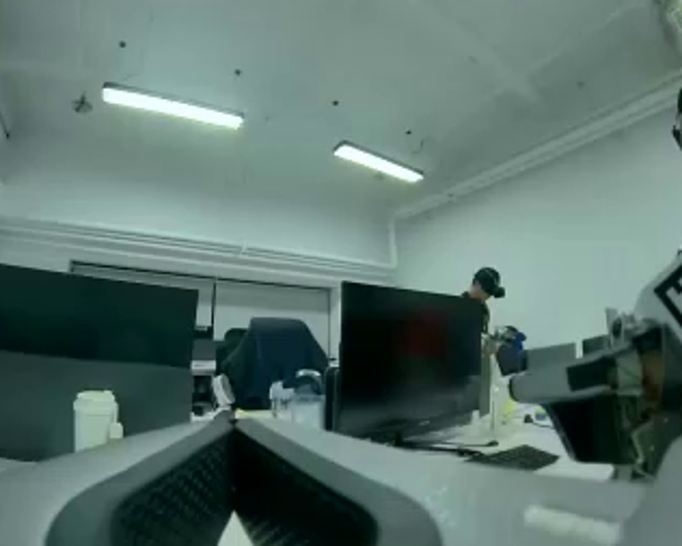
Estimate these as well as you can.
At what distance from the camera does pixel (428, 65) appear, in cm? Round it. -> About 271 centimetres
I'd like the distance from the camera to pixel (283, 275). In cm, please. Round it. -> About 382 centimetres
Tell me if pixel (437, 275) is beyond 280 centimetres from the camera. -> Yes
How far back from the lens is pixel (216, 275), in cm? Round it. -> About 359 centimetres
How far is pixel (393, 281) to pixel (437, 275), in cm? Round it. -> About 67 centimetres
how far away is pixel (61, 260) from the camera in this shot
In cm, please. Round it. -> About 250 centimetres
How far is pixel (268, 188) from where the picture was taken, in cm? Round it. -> About 387 centimetres
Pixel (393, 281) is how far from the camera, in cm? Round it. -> About 452 centimetres
